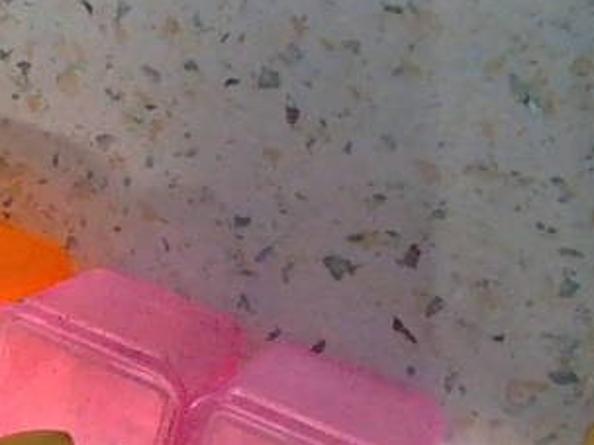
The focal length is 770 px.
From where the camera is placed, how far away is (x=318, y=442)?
8.9cm

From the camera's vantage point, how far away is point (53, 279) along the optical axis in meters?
0.11

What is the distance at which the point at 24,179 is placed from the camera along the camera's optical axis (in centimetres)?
11.6

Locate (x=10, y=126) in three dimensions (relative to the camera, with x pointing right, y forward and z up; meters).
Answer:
(-0.043, 0.115, 0.014)

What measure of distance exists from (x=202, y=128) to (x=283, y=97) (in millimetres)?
13

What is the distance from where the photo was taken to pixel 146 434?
93 mm

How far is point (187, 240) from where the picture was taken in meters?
0.11

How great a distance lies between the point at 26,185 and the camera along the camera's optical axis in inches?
4.59

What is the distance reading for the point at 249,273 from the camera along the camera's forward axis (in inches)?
4.25

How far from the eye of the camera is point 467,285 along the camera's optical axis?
99 mm

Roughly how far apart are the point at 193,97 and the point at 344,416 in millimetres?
47

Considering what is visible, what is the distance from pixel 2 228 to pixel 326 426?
0.06m

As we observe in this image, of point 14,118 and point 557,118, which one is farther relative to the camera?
point 14,118

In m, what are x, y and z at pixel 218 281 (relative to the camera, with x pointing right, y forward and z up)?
(-0.011, 0.110, -0.008)

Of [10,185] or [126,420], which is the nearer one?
[126,420]

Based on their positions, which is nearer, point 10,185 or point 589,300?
point 589,300

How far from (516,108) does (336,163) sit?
2.4cm

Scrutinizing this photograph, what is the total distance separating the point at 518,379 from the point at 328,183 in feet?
0.12

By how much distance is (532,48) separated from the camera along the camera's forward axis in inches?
3.55

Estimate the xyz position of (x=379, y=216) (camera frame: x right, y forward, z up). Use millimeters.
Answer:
(11, 100, 1)
